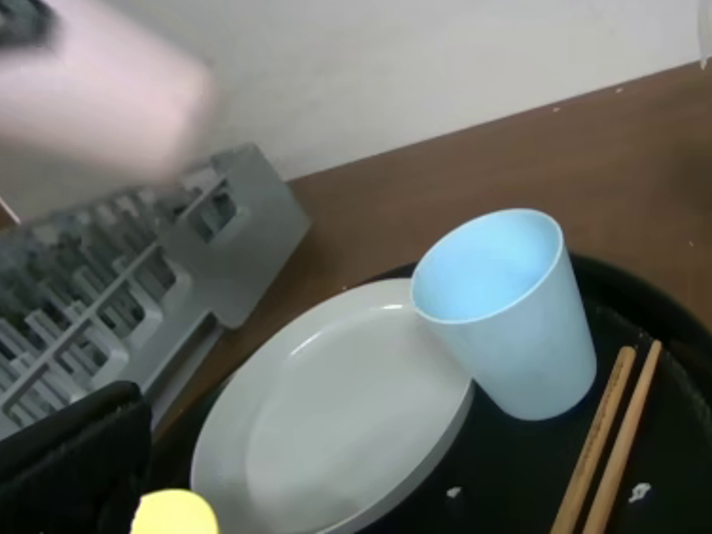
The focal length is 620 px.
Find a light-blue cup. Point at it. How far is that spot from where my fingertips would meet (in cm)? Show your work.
Where the fingertips would meet: pixel (438, 416), depth ≈ 9.5 cm
Light-blue cup: pixel (493, 279), depth ≈ 32.5 cm
Forward = object depth - fingertip depth = 32.5 - 9.5 = 23.0 cm
Right of the fingertips ≈ 2.9 cm
Down from the fingertips ≈ 1.2 cm
Total distance = √(forward² + right² + down²) = √(23.0² + 2.9² + 1.2²) = 23.2 cm
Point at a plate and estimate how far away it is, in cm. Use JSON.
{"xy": [341, 408], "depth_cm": 37.7}
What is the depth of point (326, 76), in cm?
68.6
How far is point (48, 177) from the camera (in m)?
0.91
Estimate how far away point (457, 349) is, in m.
0.28
